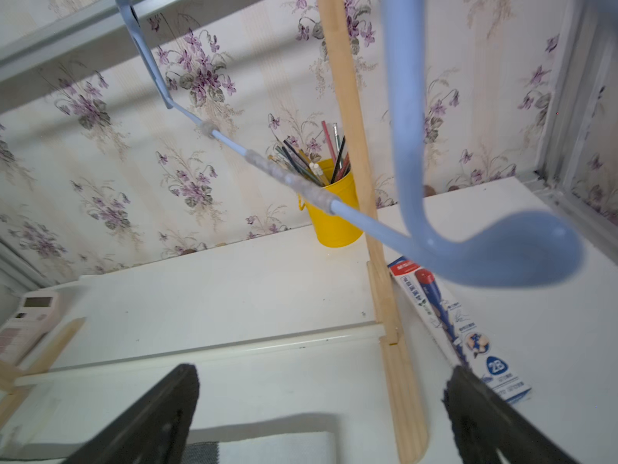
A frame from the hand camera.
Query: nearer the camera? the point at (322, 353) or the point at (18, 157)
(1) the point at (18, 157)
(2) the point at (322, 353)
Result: (2) the point at (322, 353)
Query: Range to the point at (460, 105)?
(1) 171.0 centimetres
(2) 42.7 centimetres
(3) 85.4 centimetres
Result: (2) 42.7 centimetres
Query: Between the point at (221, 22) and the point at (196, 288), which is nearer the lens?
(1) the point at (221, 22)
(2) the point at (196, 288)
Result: (1) the point at (221, 22)
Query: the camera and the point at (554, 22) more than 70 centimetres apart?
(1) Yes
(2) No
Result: (2) No
